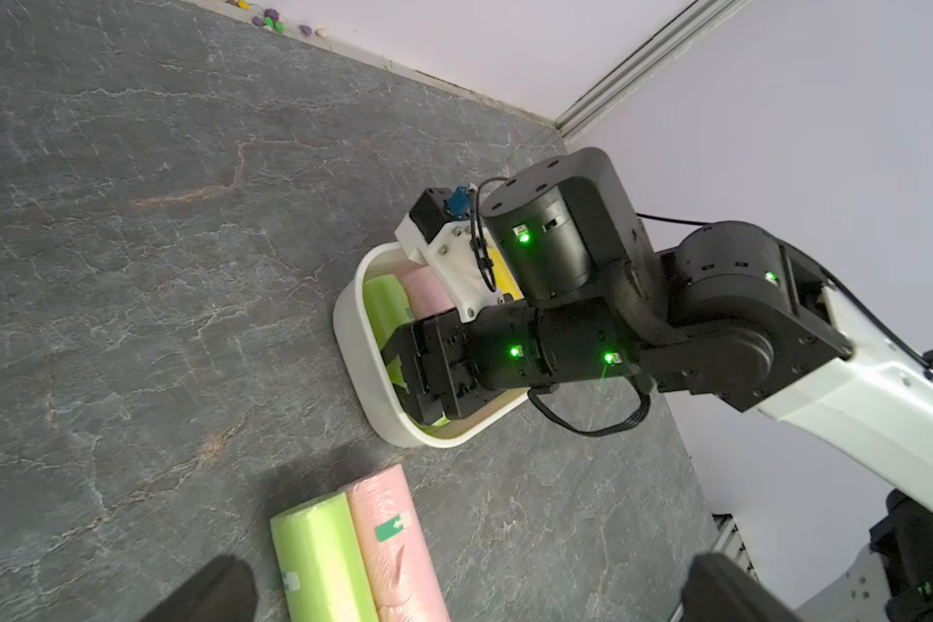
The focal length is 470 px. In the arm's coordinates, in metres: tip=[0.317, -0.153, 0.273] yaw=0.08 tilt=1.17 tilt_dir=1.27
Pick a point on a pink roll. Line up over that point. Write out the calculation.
Pink roll: pixel (397, 561)
Spot straight below the gripper: (159, 608)
Gap right in the image ≈ 0.130 m
Gap up in the image ≈ 0.028 m
Image right, in the arm's axes = (cos(yaw), sin(yaw)) = (cos(0.08), sin(0.08)) = (0.997, 0.080)
Image up, in the arm's axes = (-sin(yaw), cos(yaw)) = (-0.080, 0.997)
Move = gap right × image right + gap up × image up = 0.130 × (0.997, 0.080) + 0.028 × (-0.080, 0.997) = (0.127, 0.038) m
Target = tip + move = (0.317, -0.153) + (0.127, 0.038) = (0.444, -0.115) m
Length of the move = √(0.127² + 0.038²) = 0.133 m
Lined up before the move (within 0.02 m)? 0.133 ≥ 0.02, so no
